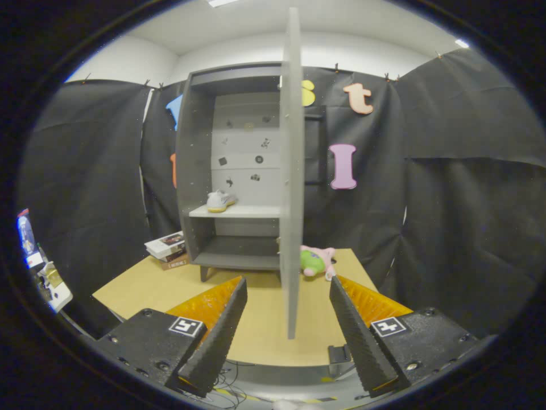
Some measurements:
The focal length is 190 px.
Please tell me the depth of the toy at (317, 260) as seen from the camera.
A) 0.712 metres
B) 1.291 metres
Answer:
A)
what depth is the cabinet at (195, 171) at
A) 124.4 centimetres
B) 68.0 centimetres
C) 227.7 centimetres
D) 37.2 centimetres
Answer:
B)
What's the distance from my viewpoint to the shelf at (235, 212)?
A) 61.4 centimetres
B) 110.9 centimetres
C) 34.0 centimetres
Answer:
A)
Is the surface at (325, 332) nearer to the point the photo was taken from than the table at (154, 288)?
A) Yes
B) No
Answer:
A)
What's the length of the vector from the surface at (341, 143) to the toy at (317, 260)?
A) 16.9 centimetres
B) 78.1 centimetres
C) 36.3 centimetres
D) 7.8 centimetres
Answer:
B)
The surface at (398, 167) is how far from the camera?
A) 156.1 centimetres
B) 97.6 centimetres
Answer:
B)
